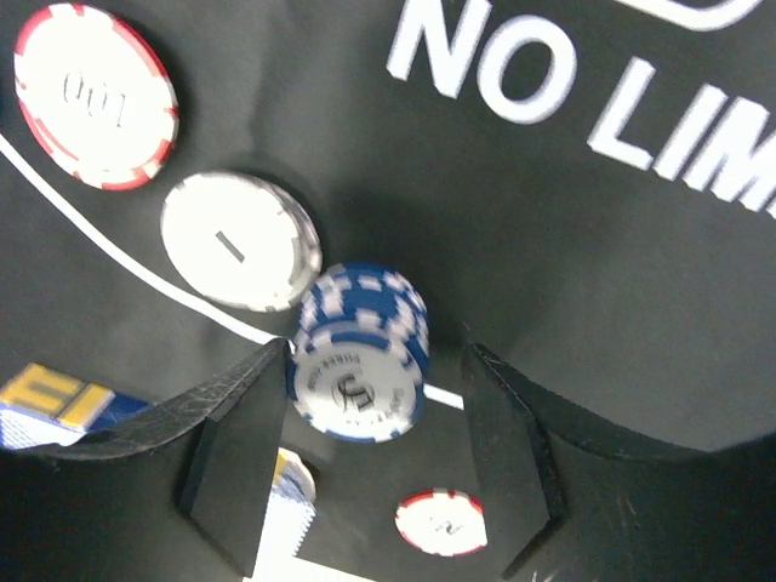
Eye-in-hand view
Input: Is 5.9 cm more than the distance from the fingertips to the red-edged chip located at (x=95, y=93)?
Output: No.
